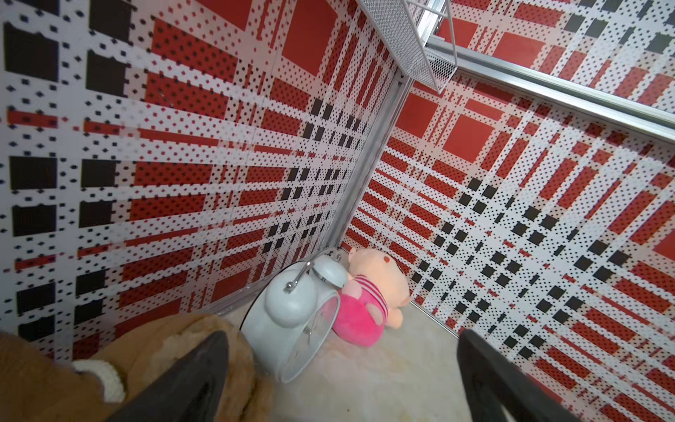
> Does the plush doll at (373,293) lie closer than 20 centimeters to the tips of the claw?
no
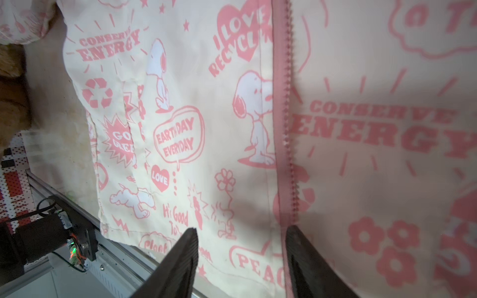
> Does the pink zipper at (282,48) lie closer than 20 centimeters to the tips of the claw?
yes
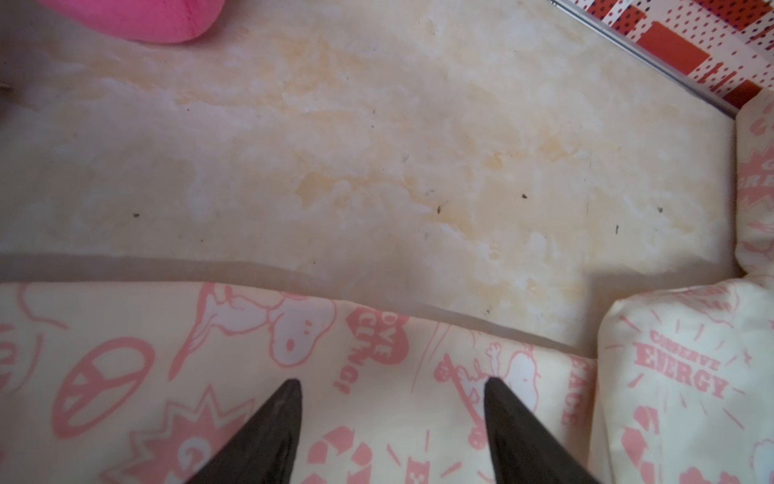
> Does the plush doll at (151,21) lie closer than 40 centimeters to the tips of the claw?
yes
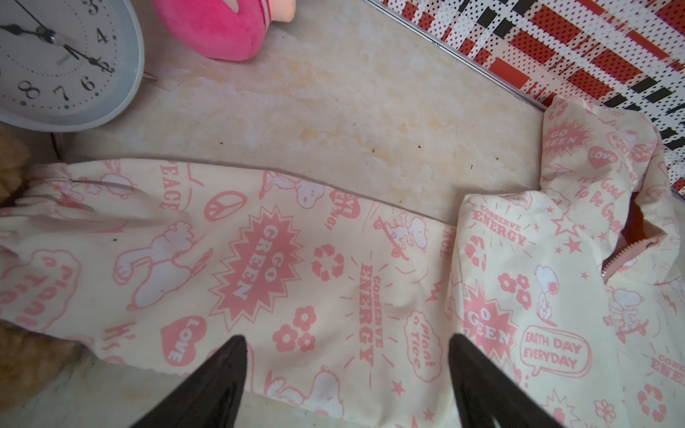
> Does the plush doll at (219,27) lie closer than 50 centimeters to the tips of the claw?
yes
